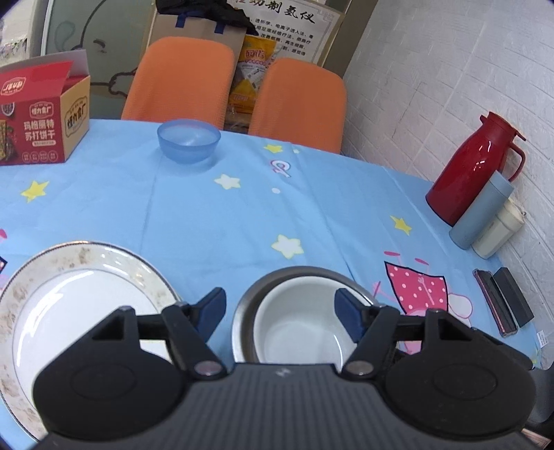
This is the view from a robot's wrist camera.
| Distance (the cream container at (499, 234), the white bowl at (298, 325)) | 509 mm |
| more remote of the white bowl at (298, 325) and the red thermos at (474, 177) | the red thermos |
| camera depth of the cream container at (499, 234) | 428 mm |
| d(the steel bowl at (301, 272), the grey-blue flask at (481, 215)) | 439 mm |
